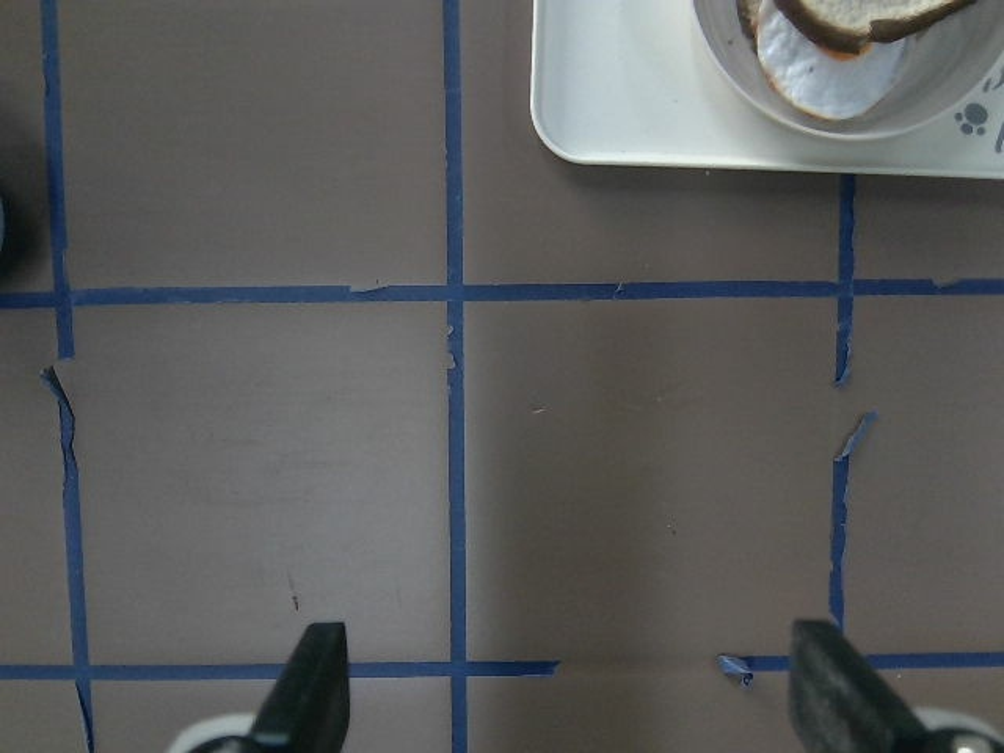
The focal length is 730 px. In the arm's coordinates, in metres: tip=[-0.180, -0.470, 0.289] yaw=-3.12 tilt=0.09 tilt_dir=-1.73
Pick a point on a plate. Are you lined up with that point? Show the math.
Plate: at (816, 127)
Going straight down, the gripper lands at: (523, 460)
Offset right in the image ≈ 0.180 m
Offset up in the image ≈ 0.198 m
Image right, in the arm's axes = (cos(yaw), sin(yaw)) = (cos(-3.12), sin(-3.12)) = (-1.000, -0.022)
Image up, in the arm's axes = (-sin(yaw), cos(yaw)) = (0.022, -1.000)
Move = offset right * image right + offset up * image up = 0.180 * (-1.000, -0.022) + 0.198 * (0.022, -1.000) = (-0.176, -0.202) m
Target = tip + move = (-0.180, -0.470) + (-0.176, -0.202) = (-0.356, -0.672) m
Distance to move = sqrt((-0.176)^2 + (-0.202)^2) = 0.268 m
Lined up (within 0.02 m)? 0.268 >= 0.02, so no
